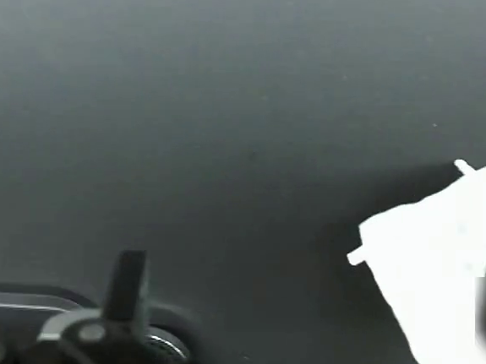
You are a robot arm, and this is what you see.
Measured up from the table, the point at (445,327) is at 11.4 centimetres.
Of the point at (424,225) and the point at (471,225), the point at (424,225) is lower.
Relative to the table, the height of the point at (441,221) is 9.8 centimetres.
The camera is 51.2 centimetres above the table.
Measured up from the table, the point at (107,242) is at 0.0 centimetres.
